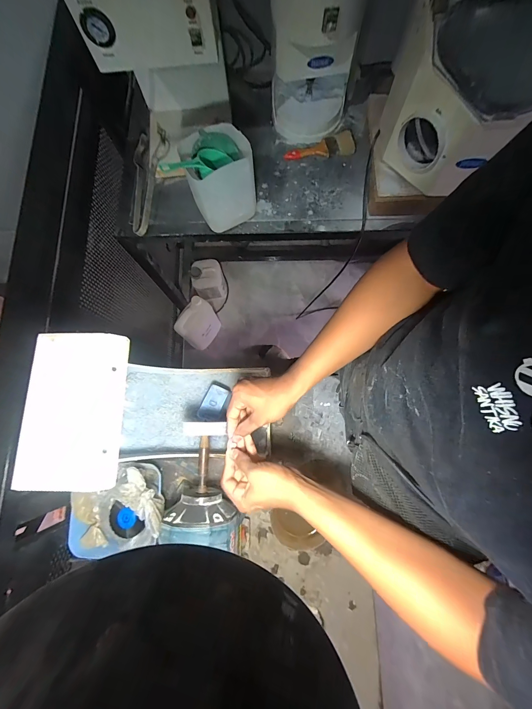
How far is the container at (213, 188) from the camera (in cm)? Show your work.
Endpoints: (207, 127), (239, 224)
Actual size ≈ 25.7 cm
Size in pixels = √((239 - 207)² + (224 - 127)²) = 102 px
Focal length ≈ 290 px
Depth = focal length · actual size / size in pixels = 290 · 25.7 / 102 = 73.1 cm
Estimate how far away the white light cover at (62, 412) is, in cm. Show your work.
Endpoints: (79, 333), (62, 492)
Actual size ≈ 20.1 cm
Size in pixels = √((79 - 62)² + (492 - 333)²) = 160 px
Depth = focal length · actual size / size in pixels = 290 · 20.1 / 160 = 36.4 cm
